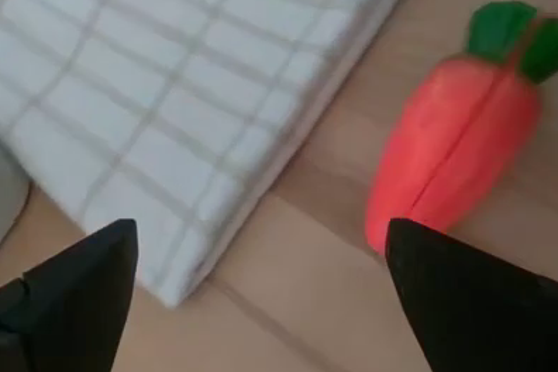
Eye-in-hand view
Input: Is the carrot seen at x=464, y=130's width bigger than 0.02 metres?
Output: yes
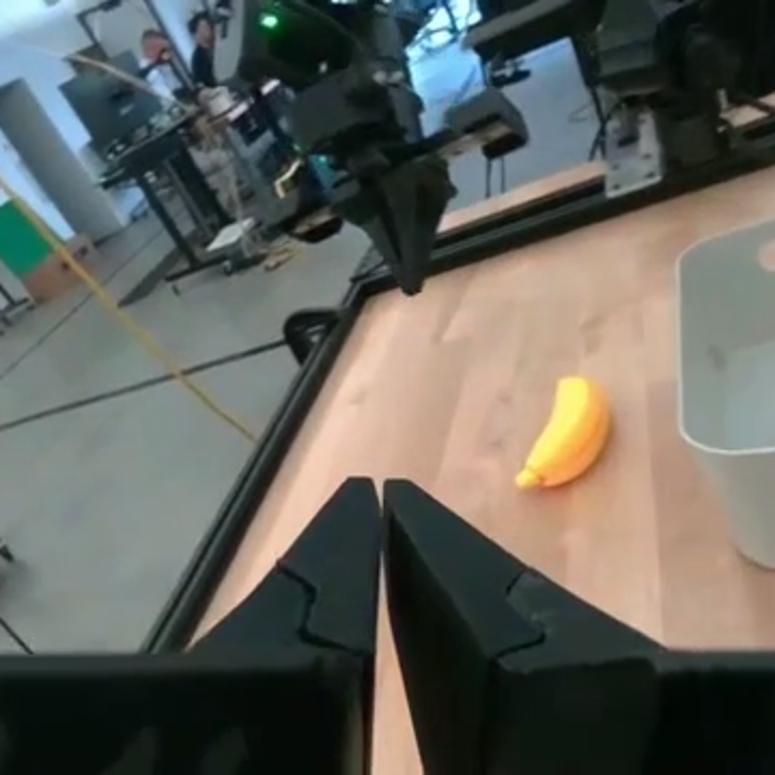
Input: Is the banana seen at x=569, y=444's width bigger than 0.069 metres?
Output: no
